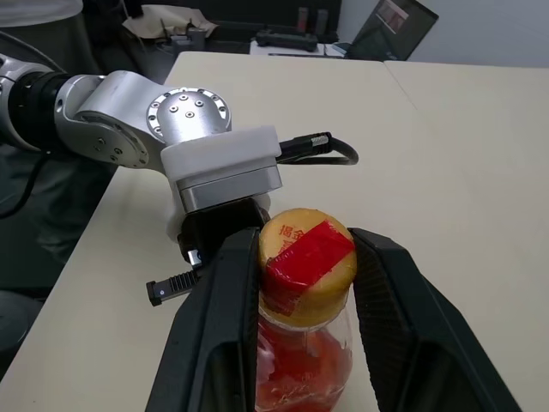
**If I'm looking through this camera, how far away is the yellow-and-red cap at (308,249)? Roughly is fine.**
85 millimetres

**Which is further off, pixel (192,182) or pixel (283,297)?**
Pixel (192,182)

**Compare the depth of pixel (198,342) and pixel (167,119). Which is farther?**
Pixel (167,119)

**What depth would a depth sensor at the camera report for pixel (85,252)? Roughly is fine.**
298 millimetres

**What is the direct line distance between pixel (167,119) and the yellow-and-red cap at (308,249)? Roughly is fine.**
151 millimetres

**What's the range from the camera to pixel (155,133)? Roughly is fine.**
201 millimetres

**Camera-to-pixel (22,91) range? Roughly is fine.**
244 millimetres

